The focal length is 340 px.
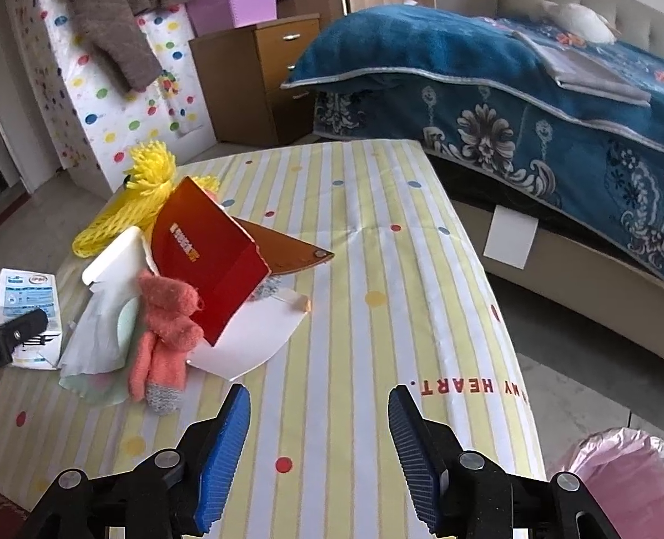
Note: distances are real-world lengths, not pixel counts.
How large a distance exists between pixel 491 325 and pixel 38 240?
6.451 feet

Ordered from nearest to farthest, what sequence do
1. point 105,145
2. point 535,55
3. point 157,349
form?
point 157,349 → point 535,55 → point 105,145

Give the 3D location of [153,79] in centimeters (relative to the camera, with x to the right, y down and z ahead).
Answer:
(-66.4, -75.6, 103.9)

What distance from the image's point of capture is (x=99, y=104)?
1.024 metres

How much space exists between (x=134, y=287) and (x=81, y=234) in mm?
104

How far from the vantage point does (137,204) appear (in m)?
0.261

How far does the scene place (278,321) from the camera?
227 millimetres

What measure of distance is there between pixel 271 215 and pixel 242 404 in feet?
0.794

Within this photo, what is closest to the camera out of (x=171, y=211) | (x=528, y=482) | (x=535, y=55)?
(x=528, y=482)

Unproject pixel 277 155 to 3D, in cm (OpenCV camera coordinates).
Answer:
(-6.9, -14.9, 42.6)

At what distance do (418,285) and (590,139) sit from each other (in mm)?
352

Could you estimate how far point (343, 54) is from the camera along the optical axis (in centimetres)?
43.7

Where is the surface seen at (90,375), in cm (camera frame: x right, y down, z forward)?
(-18.3, 7.5, 20.3)

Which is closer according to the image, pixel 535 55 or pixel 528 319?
pixel 535 55

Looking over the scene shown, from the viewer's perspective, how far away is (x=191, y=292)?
198 millimetres

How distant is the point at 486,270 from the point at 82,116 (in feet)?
4.806

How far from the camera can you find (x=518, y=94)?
1.137ft

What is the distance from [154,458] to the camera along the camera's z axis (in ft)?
0.217

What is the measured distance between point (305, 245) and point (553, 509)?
217 mm

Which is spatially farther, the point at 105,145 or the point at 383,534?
the point at 105,145

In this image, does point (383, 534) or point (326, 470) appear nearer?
point (383, 534)

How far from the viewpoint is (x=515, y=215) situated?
503 millimetres

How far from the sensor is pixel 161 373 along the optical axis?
178 millimetres
